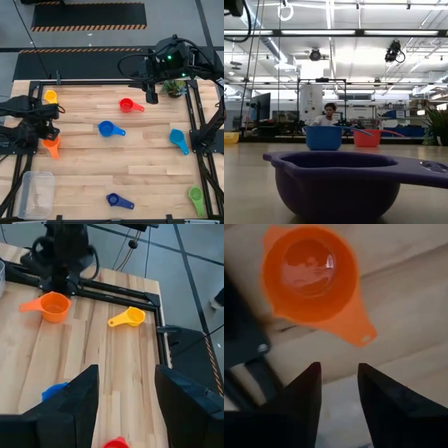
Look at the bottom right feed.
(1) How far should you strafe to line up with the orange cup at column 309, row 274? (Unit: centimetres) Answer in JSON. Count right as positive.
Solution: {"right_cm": -2.6}
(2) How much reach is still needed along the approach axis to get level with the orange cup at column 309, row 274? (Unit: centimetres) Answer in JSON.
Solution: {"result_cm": 12.4}
